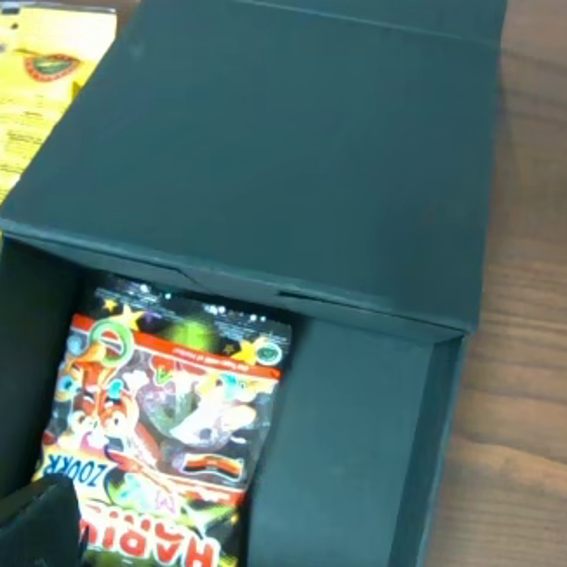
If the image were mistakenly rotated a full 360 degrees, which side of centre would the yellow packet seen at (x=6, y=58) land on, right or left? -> left
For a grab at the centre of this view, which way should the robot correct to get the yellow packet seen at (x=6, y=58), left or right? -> left
